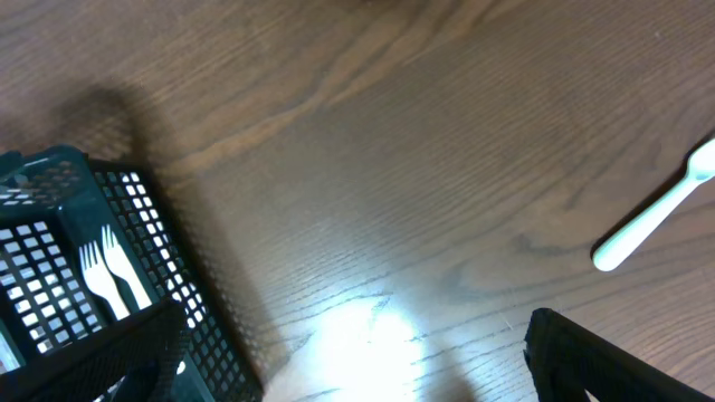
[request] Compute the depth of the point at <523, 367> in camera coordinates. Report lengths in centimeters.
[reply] 33.9
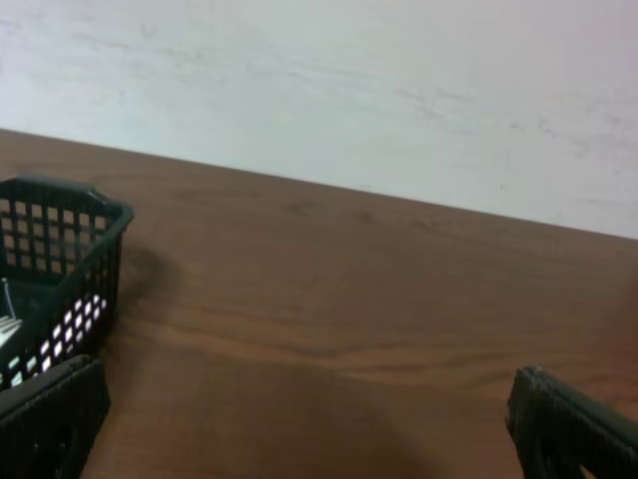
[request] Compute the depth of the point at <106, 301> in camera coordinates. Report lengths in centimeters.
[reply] 30.8
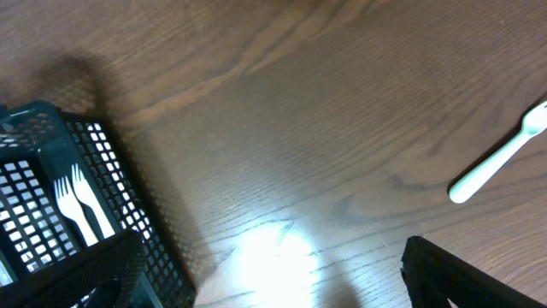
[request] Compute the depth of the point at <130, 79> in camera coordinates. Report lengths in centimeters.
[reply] 32.9
